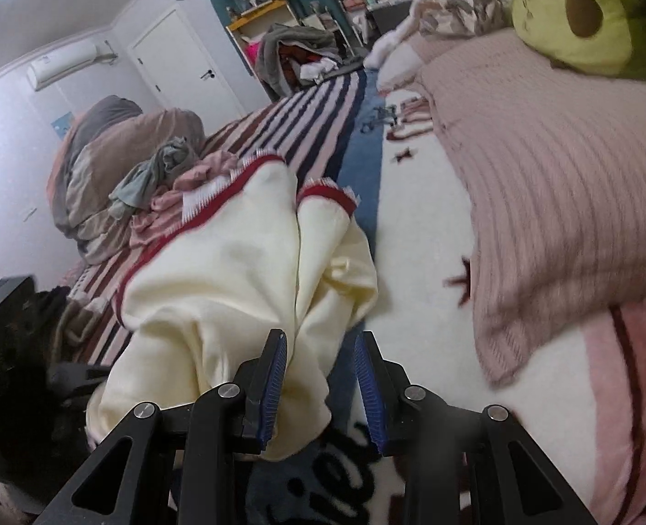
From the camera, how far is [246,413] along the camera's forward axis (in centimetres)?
7.2

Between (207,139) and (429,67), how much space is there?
1.068m

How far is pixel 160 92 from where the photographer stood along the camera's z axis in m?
2.649

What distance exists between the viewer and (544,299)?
12.7 centimetres

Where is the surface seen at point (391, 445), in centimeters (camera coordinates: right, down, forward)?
(1.9, 5.0, 6.4)

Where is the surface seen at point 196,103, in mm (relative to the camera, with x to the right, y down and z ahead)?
(-1511, -1940, 2775)

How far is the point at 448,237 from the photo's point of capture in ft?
0.770

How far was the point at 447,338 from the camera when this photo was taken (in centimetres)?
17.4

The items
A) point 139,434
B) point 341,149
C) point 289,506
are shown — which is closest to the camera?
point 139,434

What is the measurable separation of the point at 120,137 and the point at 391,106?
29.62 inches

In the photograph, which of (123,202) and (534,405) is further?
(123,202)

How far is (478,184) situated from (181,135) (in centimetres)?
87.0

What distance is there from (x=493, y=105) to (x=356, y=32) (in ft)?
8.015

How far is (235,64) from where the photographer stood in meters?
2.412

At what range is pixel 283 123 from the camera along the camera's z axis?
2.672ft

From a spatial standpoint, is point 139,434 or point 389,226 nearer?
point 139,434

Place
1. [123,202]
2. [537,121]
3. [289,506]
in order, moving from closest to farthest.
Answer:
[289,506] < [537,121] < [123,202]

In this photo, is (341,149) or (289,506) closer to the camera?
(289,506)

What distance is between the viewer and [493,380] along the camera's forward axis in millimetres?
135

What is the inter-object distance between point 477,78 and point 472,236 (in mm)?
305

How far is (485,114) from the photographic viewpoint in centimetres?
24.7

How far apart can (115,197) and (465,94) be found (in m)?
0.820

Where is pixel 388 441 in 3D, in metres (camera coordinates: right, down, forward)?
(0.018, 0.048, 0.064)
